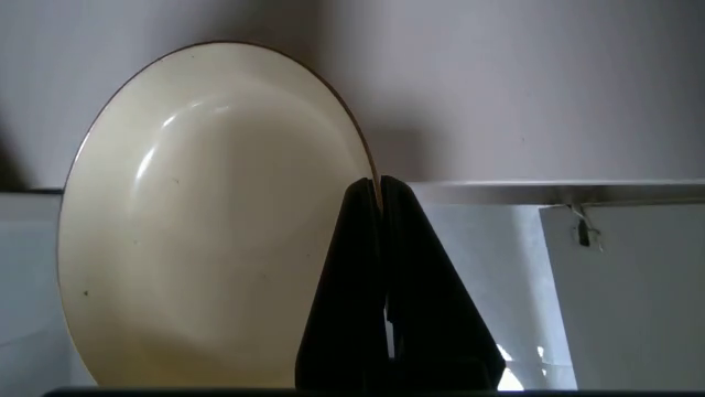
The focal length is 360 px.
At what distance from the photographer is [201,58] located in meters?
0.157

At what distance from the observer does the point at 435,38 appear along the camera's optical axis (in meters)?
0.195

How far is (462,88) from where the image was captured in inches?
7.66

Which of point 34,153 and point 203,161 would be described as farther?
point 34,153

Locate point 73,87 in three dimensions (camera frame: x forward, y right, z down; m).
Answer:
(0.246, -0.192, -0.077)

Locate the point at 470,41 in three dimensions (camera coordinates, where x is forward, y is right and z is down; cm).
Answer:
(19.4, 6.5, -8.5)

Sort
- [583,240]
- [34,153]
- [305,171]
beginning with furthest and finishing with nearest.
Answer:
[583,240]
[34,153]
[305,171]

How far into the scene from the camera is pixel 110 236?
0.575 ft

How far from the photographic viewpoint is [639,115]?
0.177 metres

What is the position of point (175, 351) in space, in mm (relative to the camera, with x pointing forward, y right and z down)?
(170, -83, 72)

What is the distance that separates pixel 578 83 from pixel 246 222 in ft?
0.605

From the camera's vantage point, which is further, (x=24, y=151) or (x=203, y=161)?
(x=24, y=151)

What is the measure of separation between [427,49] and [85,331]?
21.7cm

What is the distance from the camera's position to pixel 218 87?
168mm

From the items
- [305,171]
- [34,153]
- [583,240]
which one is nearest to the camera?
[305,171]

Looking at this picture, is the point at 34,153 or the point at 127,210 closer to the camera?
the point at 127,210

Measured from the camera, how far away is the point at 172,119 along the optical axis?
0.579 ft

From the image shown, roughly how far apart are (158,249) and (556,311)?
587 mm

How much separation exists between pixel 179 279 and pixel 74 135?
14.5 centimetres

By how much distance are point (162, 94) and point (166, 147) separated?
0.026 m

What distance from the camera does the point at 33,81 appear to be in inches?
9.74

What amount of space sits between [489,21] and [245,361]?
213mm

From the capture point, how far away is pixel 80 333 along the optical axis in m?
0.158
